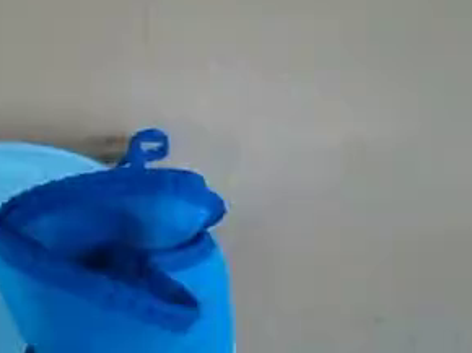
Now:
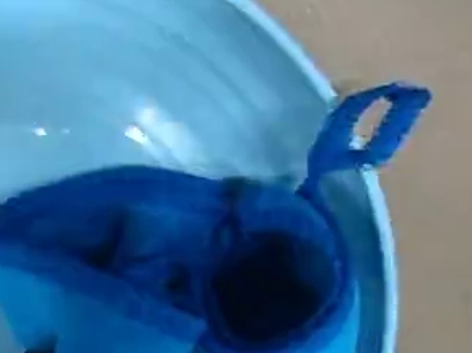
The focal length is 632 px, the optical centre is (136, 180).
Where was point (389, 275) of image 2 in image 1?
[227, 338]
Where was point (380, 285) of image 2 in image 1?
[224, 344]
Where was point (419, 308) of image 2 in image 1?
out of view
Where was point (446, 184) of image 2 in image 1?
[275, 285]
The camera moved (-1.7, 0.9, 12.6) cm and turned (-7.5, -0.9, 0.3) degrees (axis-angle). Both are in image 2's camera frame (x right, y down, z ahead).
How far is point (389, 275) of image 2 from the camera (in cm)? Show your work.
In image 1: (227, 338)
Lens distortion: small
Corrected for the turn = (227, 338) rotated by (7.5, 0.9, -0.3) degrees = (236, 252)
Shift in x = 236 - 389 = -153 px
Pixels from centre = 236 - 136 = 100 px
Depth = (focal length * move right - pixels from centre * move ahead) / shift = (632 * (-1.7) - 100 * 12.6) / (-153) = (-1074.4 - 1260) / (-153) = -2334.4 / (-153) = 15.3 cm
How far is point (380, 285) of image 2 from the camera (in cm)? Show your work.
In image 1: (224, 344)
Lens distortion: small
Corrected for the turn = (224, 344) rotated by (7.5, 0.9, -0.3) degrees = (232, 258)
Shift in x = 232 - 380 = -148 px
Pixels from centre = 232 - 136 = 96 px
Depth = (focal length * move right - pixels from centre * move ahead) / shift = (632 * (-1.7) - 96 * 12.6) / (-148) = (-1074.4 - 1209.6) / (-148) = -2284 / (-148) = 15.4 cm
